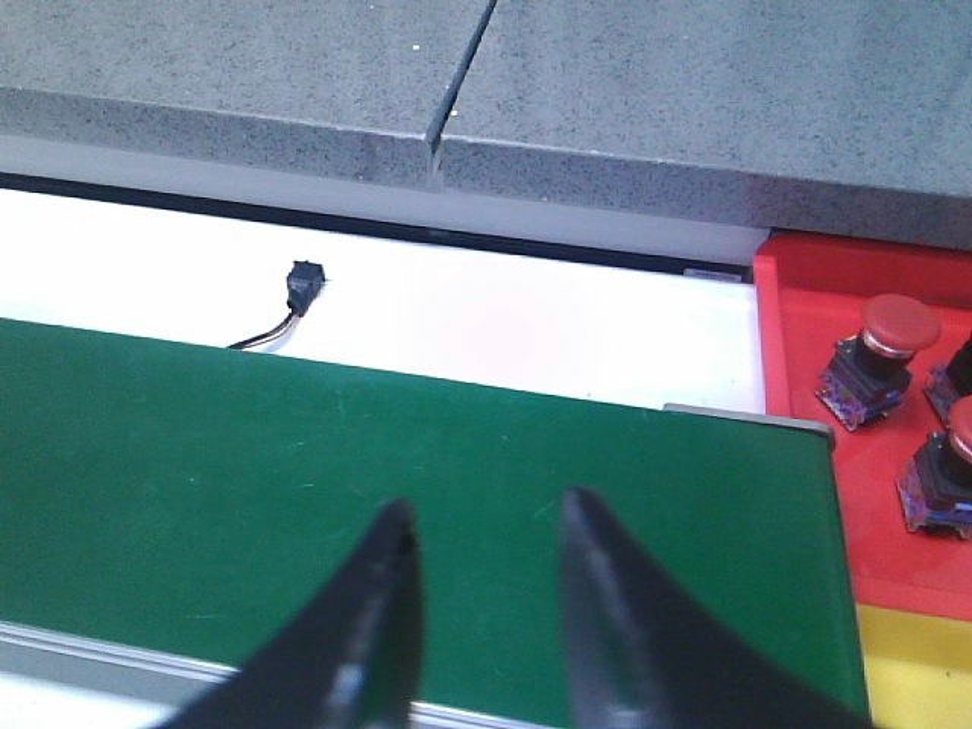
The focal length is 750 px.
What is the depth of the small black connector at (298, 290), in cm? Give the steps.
True size ≈ 3.5 cm
Endpoints: (290, 308), (313, 263)
Size in the image = √((313 - 290)² + (308 - 263)²) = 51 px
Distance = focal length × true size / size in the image = 750 × 3.5 / 51 = 51.5 cm
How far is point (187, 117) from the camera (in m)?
0.490
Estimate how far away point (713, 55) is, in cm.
53.5
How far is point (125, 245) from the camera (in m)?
0.537
